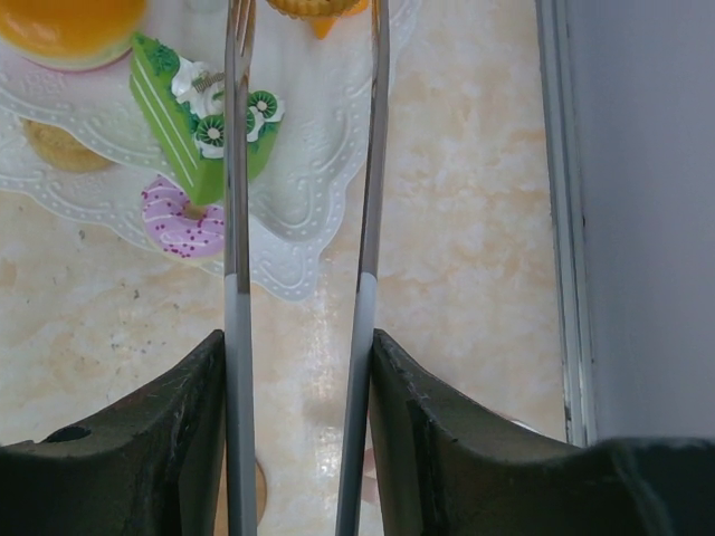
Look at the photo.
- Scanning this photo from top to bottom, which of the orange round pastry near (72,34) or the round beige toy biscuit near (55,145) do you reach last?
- the round beige toy biscuit
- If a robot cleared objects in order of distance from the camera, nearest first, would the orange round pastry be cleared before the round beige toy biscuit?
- yes
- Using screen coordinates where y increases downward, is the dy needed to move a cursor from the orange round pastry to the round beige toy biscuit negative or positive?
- positive
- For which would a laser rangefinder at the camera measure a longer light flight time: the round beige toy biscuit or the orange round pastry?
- the round beige toy biscuit
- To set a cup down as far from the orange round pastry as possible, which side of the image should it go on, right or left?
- right
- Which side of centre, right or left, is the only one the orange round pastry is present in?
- left
